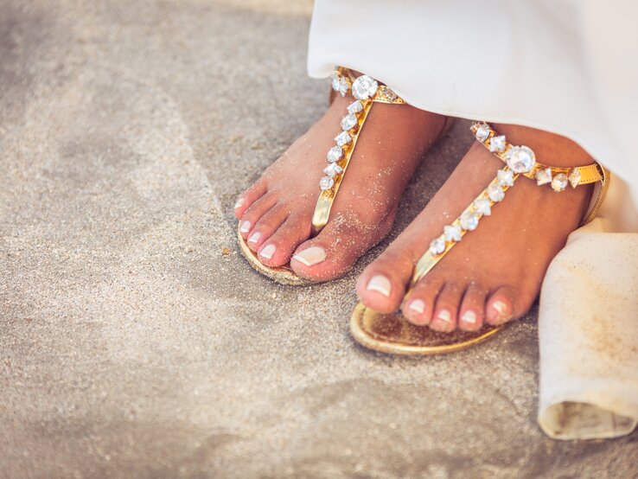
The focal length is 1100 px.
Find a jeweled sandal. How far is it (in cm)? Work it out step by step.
Pixel: (469, 219)
Opposite edges: (381, 351), (542, 164)
Size in the image = sqrt((542 - 381)**2 + (351 - 164)**2) = 247 px
Actual size ~ 14.0 cm
Distance = focal length * actual size / size in the image = 1100 * 14.0 / 247 = 62.3 cm
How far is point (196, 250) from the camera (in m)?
0.694
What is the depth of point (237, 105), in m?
0.834
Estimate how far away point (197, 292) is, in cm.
66.0
